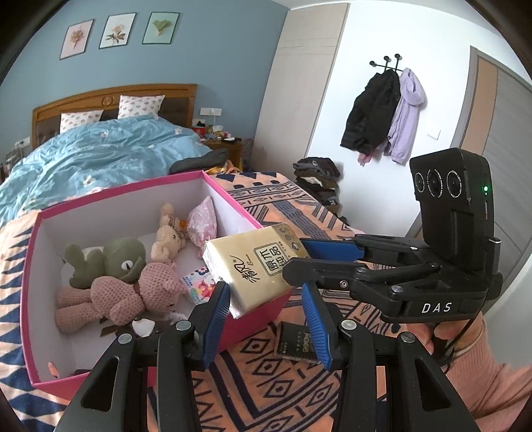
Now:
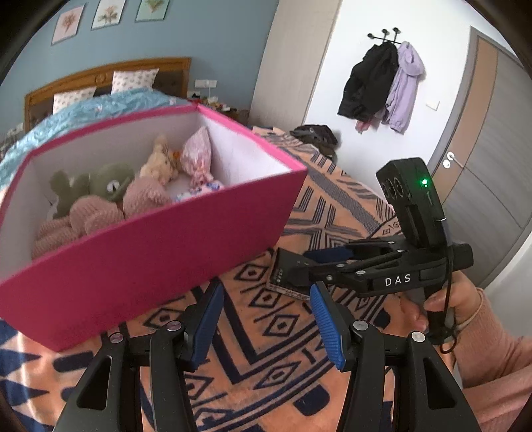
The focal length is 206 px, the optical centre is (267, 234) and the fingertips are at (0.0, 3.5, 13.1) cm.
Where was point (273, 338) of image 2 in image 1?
[272, 399]
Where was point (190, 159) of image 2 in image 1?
[196, 232]
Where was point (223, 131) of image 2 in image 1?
[227, 206]
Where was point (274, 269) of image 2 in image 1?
[280, 342]
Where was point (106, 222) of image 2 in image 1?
[129, 312]
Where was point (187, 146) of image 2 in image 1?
[193, 217]
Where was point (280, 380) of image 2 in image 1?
[276, 429]
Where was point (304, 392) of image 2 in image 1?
out of view
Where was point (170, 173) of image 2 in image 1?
[178, 246]
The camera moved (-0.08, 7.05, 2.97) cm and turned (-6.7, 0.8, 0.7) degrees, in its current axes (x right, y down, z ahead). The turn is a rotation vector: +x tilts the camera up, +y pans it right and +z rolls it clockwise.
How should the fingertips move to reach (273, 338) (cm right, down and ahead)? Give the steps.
Same point in image 1: (272, 399)
Lens distortion: too large to triangulate
Depth by eye ≈ 16.9 cm
Right of the camera ≈ 0.5 cm
Down from the camera ≈ 9.4 cm
Offset = (right, down, depth) - fingertips = (0.5, 9.4, 16.9) - (0.0, 3.5, 13.1) = (0.5, 5.9, 3.8) cm
Between the fingers? no
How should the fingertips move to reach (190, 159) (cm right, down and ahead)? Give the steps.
Same point in image 1: (196, 232)
Lens distortion: too large to triangulate
Depth by eye ≈ 26.5 cm
Right of the camera ≈ -11.1 cm
Down from the camera ≈ -10.8 cm
Offset = (right, down, depth) - fingertips = (-11.1, -10.8, 26.5) - (0.0, 3.5, 13.1) = (-11.1, -14.3, 13.4) cm
Between the fingers? no
